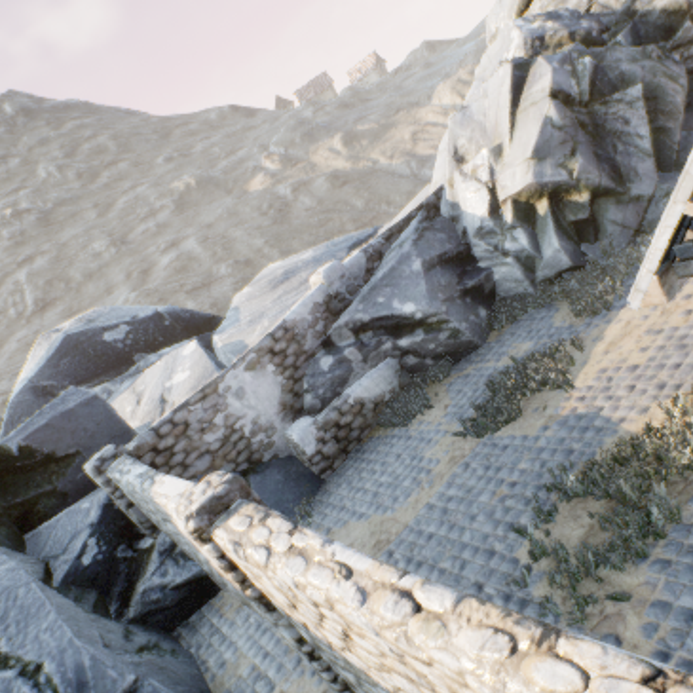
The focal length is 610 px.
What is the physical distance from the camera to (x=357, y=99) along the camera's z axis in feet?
273

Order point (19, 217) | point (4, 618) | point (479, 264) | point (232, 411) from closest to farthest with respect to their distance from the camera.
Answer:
point (4, 618) → point (232, 411) → point (479, 264) → point (19, 217)

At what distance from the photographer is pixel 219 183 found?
70843 millimetres

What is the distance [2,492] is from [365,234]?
49.9ft

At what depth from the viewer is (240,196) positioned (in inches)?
2550

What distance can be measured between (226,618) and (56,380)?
12446mm

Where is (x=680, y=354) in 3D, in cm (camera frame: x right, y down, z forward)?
(509, 14, 900)

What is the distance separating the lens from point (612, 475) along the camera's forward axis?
24.0 ft

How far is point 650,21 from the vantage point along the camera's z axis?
47.2 feet

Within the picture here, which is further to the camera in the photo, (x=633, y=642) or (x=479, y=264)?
(x=479, y=264)

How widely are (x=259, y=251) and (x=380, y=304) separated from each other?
36406 mm

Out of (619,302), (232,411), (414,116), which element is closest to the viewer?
(619,302)

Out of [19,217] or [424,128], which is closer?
[424,128]

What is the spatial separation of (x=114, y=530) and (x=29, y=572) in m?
2.78

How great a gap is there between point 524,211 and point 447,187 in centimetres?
269

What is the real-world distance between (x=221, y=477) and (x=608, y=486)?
4672mm

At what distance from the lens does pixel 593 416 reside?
29.3 feet

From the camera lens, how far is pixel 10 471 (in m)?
12.3

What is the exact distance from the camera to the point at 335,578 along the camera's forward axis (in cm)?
395

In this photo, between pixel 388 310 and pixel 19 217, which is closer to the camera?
pixel 388 310

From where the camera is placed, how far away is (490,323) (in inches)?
561

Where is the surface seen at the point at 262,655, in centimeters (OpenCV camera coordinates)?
(-124, 464, 868)

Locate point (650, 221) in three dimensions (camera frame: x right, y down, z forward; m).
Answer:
(6.65, -2.67, 13.29)
